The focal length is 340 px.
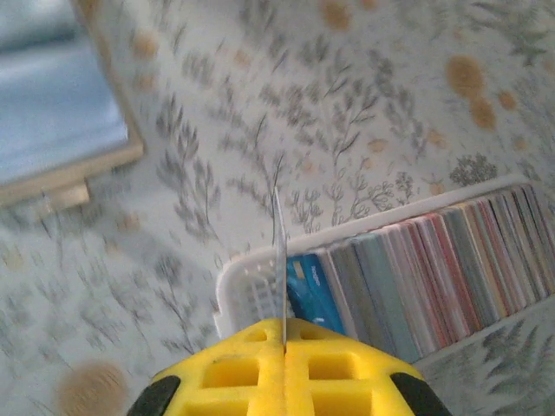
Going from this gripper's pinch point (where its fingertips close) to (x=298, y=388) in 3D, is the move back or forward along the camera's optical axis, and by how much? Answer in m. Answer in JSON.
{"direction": "back", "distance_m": 0.034}

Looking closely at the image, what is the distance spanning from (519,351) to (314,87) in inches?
11.77

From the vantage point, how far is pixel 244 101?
25.8 cm

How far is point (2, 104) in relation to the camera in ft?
0.669

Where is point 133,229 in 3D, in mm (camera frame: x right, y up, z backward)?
(-97, -14, -224)

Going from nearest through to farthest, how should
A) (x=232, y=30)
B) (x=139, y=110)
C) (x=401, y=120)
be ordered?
(x=139, y=110), (x=232, y=30), (x=401, y=120)

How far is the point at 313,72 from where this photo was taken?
0.279m

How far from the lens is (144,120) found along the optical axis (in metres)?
0.235

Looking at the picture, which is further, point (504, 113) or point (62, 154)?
point (504, 113)

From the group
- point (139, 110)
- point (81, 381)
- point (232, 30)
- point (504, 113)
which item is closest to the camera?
point (81, 381)

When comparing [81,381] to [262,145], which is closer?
[81,381]

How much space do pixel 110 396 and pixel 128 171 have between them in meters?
0.143

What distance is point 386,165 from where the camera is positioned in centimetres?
28.8

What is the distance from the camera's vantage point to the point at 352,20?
0.297m

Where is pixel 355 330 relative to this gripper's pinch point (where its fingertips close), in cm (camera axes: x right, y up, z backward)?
(4.3, -3.7, -10.6)

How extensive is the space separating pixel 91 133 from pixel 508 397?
15.56 inches

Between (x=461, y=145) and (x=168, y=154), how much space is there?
0.857 feet

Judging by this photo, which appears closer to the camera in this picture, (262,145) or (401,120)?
(262,145)

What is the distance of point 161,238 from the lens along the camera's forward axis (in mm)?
228

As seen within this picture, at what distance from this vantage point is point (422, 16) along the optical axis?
1.053 feet

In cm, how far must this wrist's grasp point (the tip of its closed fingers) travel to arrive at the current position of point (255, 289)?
14.9

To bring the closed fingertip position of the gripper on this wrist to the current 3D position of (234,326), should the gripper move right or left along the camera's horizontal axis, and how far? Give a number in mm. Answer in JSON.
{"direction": "left", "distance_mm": 27}

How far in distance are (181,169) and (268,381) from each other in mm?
197

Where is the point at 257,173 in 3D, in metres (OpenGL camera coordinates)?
(-0.016, 0.025, -0.254)

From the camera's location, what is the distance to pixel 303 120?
27.0 cm

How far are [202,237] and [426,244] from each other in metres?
0.151

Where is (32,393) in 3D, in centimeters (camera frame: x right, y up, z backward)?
(-14.5, -10.9, -19.7)
